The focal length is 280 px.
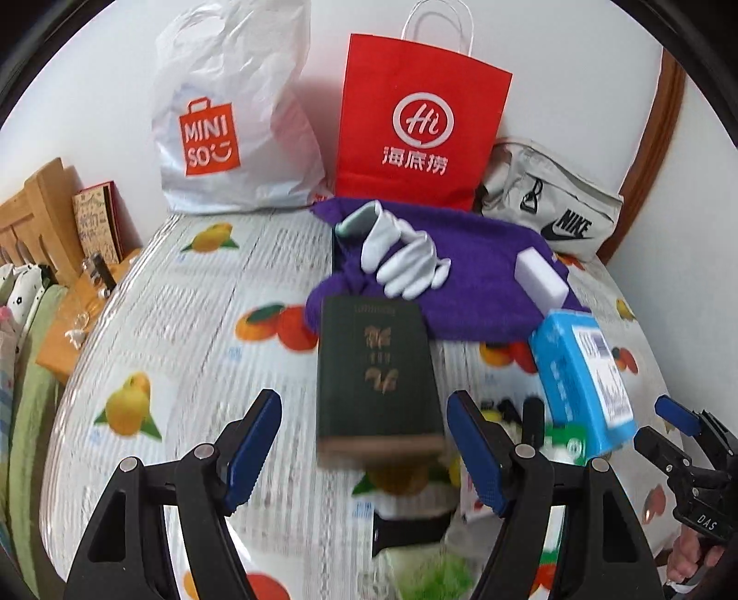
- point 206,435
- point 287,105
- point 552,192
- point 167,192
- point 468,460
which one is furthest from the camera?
point 552,192

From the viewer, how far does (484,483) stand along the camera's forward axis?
7.2cm

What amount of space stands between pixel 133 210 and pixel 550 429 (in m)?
0.85

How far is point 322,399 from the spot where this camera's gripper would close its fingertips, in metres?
0.04

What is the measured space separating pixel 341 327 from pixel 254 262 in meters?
0.18

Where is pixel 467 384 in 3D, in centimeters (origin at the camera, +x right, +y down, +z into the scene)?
(9.8, 6.1, 25.2)

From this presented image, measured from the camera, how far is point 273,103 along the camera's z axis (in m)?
0.23

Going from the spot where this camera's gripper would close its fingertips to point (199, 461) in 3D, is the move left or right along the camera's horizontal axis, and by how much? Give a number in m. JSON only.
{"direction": "left", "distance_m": 0.048}

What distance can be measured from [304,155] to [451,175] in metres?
0.22

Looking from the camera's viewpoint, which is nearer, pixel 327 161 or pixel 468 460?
pixel 468 460

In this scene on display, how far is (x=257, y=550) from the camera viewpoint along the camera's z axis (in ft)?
0.45

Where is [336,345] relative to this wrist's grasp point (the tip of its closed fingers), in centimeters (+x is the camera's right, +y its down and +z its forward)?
(-1.8, -1.8, 5.7)

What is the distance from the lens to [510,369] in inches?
10.60

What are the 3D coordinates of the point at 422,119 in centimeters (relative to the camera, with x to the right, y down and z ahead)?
(8.0, -27.6, 31.1)

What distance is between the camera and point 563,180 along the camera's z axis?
35.7 cm

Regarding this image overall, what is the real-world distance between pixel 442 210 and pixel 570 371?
0.28 m

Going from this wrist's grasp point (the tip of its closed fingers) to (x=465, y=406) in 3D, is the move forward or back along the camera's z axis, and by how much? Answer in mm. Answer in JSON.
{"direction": "back", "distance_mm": 32}

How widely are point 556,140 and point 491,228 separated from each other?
0.31 meters

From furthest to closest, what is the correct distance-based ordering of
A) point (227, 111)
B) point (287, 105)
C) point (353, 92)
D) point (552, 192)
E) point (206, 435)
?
1. point (552, 192)
2. point (353, 92)
3. point (287, 105)
4. point (227, 111)
5. point (206, 435)

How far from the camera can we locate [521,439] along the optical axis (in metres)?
0.19

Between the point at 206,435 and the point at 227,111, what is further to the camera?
the point at 227,111

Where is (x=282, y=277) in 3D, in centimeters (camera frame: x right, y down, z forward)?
(-9.0, -4.8, 30.2)

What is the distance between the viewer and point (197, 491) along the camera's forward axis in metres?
0.05

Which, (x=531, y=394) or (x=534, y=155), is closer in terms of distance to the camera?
(x=531, y=394)

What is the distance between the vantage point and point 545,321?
0.846ft

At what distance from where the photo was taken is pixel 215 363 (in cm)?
22.6

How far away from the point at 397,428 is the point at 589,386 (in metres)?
0.20
